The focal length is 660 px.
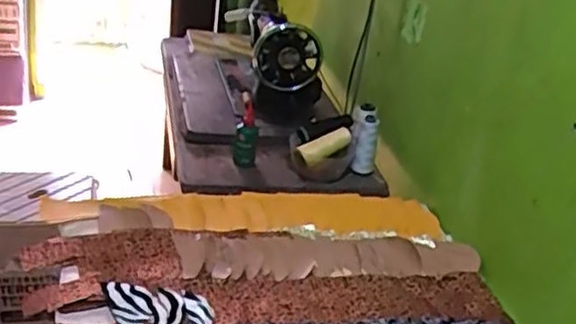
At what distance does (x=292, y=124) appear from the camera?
150.5cm

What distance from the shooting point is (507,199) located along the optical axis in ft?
3.164

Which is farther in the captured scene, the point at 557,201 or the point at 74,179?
the point at 74,179

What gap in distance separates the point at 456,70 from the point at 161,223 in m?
0.577

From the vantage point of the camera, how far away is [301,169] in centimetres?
126.8

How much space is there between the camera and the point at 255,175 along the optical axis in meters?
1.348

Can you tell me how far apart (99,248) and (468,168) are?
1.983 feet

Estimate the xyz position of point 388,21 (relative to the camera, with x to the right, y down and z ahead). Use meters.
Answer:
(0.222, -0.312, 1.470)

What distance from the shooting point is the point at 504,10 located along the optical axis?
0.983 m

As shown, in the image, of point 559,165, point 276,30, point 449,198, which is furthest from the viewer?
point 276,30

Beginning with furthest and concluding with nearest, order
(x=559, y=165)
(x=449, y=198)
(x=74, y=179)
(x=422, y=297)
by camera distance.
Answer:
1. (x=74, y=179)
2. (x=449, y=198)
3. (x=422, y=297)
4. (x=559, y=165)

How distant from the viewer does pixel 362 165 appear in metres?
1.311

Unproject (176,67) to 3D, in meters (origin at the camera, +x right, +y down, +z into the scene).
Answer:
(-0.301, -0.255, 1.792)

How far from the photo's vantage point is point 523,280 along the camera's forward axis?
0.931 m

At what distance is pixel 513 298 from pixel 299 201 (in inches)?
15.26

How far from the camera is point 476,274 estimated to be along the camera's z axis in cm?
101.0

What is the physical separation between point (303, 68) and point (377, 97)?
24.8 cm

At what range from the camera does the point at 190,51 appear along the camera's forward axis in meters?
1.929

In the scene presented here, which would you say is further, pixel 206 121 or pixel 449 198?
pixel 206 121

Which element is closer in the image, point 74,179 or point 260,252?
point 260,252

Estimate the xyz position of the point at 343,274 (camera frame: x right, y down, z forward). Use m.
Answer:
(0.082, 0.166, 0.981)

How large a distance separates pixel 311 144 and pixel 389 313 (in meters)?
0.455

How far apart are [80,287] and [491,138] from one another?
0.644m
